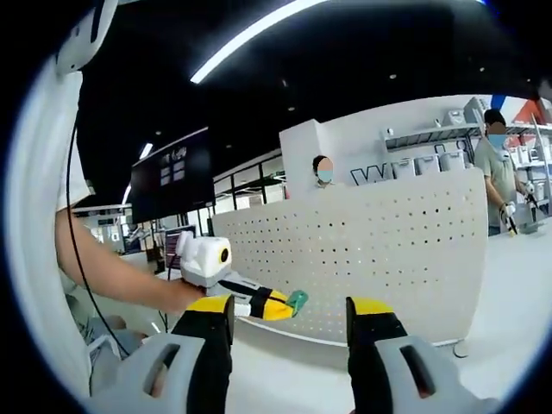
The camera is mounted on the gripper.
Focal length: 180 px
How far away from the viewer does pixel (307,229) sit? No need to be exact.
15 inches
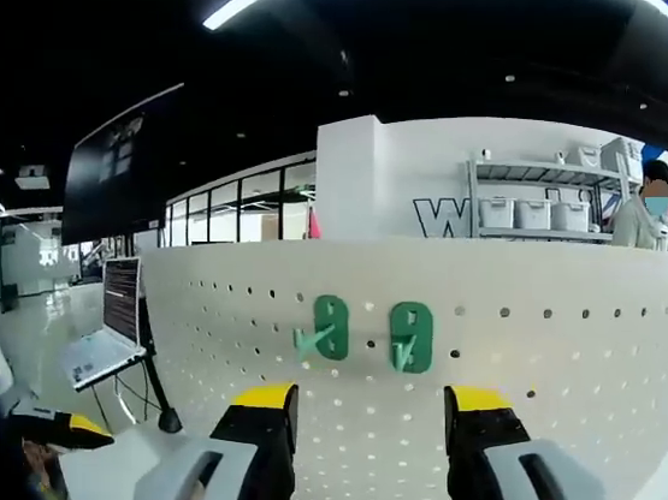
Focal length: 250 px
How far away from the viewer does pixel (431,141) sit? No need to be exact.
96 inches
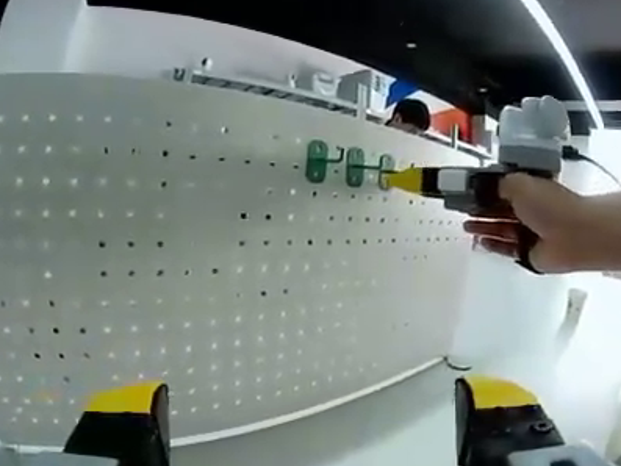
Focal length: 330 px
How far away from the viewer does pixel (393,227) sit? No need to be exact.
16 inches
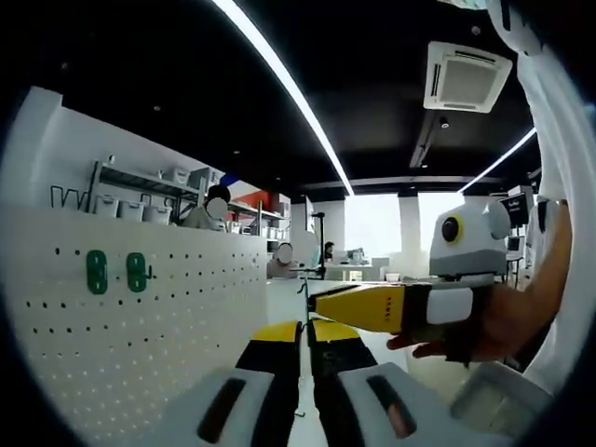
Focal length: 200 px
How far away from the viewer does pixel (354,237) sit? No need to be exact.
204 inches
